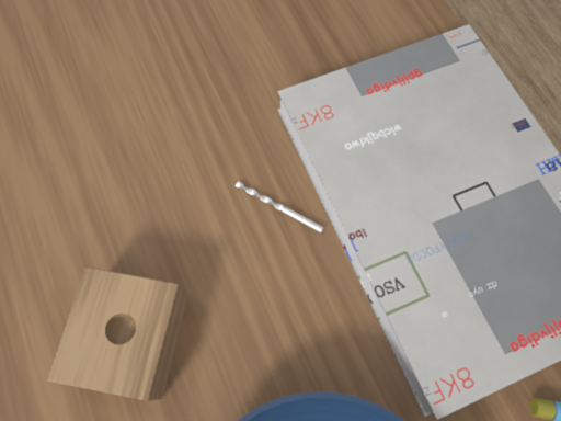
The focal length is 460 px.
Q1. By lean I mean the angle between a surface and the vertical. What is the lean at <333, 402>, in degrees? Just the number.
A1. 30

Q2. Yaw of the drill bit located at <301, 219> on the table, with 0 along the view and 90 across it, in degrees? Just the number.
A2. 61

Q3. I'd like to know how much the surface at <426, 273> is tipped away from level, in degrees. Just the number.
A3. 0

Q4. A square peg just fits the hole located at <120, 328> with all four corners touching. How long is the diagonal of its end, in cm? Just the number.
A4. 1.8

